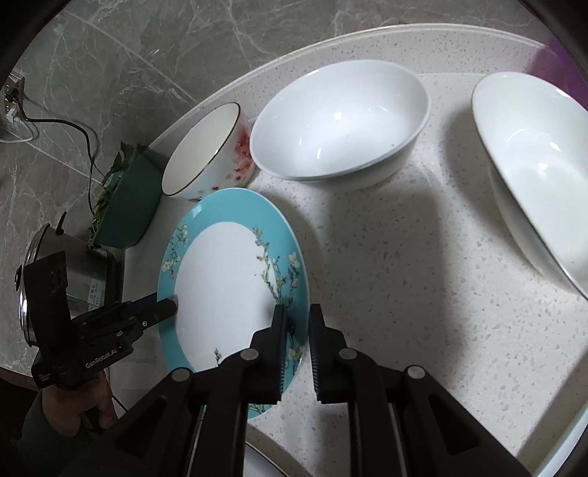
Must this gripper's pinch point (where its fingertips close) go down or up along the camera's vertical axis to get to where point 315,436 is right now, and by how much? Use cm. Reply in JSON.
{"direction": "down", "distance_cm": 8.2}

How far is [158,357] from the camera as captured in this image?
22.0 cm

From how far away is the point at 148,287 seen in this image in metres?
0.270

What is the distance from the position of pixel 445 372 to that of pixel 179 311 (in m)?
0.225

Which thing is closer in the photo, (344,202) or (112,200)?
(344,202)

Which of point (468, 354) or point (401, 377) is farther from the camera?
point (468, 354)

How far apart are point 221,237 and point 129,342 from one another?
0.123m

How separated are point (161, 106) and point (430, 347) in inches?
16.19

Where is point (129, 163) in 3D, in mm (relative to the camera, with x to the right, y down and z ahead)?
(-243, -137, 247)

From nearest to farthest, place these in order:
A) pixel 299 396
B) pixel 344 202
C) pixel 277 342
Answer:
pixel 277 342, pixel 299 396, pixel 344 202

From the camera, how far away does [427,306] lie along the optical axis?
0.112 meters

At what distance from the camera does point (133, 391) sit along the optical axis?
236 mm

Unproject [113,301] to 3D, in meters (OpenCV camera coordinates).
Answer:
(-0.322, 0.081, 0.303)

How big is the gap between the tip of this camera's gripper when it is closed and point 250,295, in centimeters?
4.6

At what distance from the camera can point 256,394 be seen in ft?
0.209

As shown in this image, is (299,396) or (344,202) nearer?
(299,396)

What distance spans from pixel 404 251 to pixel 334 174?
6.9 cm

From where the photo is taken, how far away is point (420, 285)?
0.386ft

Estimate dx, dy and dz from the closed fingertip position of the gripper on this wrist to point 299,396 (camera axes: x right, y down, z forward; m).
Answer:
(0.003, 0.059, 0.001)

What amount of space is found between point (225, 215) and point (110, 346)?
0.150m

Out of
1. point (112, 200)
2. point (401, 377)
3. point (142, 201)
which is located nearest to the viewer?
point (401, 377)

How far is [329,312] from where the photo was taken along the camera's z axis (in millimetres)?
141

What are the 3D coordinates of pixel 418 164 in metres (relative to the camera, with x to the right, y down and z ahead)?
(0.092, -0.067, 0.136)

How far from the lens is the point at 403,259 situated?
12.7 centimetres

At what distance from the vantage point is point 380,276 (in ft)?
0.432

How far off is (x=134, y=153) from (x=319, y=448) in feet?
1.376

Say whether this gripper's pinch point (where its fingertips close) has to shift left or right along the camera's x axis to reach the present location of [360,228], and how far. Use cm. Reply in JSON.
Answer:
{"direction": "right", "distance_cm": 4.4}
